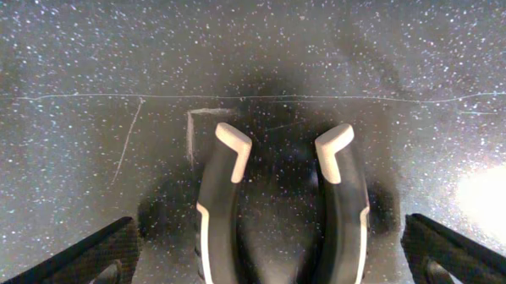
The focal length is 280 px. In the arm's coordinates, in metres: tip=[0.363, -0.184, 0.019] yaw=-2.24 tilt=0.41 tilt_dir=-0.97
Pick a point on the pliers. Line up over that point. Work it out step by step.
Pliers: pixel (222, 200)
Going straight down, the gripper lands at: (265, 228)
Offset right in the image ≈ -0.014 m
Offset up in the image ≈ 0.017 m
Image right, in the arm's axes = (cos(yaw), sin(yaw)) = (cos(-2.24), sin(-2.24)) = (-0.620, -0.784)
Image up, in the arm's axes = (-sin(yaw), cos(yaw)) = (0.784, -0.620)
Move = offset right * image right + offset up * image up = -0.014 * (-0.620, -0.784) + 0.017 * (0.784, -0.620) = (0.022, 0.000) m
New position = tip + move = (0.363, -0.184) + (0.022, 0.000) = (0.385, -0.184) m
Distance to move = sqrt(0.022^2 + 0.000^2) = 0.022 m
Lined up already (within 0.02 m)? 0.022 >= 0.02, so no
